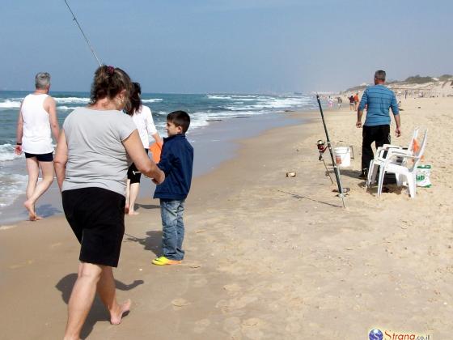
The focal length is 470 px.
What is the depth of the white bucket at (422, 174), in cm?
672.3
